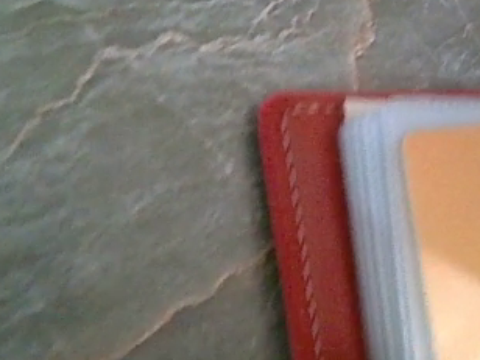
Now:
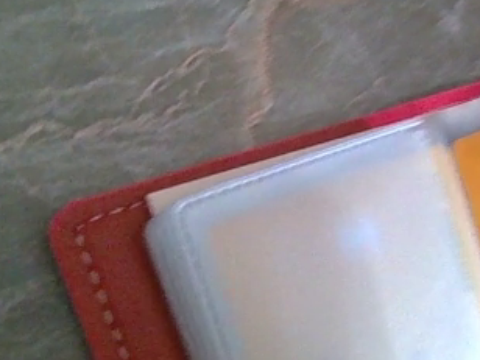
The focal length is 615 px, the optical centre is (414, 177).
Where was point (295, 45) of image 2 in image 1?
out of view
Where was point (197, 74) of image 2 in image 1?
[308, 1]
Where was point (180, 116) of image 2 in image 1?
[292, 40]
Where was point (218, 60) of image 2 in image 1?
out of view
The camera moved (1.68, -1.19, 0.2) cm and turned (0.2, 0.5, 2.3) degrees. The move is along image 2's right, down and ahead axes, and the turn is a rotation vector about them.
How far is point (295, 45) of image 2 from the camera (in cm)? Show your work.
Same point in image 1: out of view, so can't triangulate
Depth by eye: about 11.8 cm
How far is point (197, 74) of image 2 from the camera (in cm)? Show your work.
Same point in image 1: (308, 1)
Lens distortion: small
Without the rotation = (308, 1) rotated by (-0.2, -0.5, -2.3) degrees = (296, 8)
Disparity in x = 296 - 197 = 99 px
Pixels from centre = 296 - 414 = -118 px
Depth = (focal length * move right - pixels from centre * move ahead) / disparity = (615 * 1.68 - (-118) * 0.2) / 99 = (1033.2 - (-23.6)) / 99 = 1056.8 / 99 = 10.7 cm
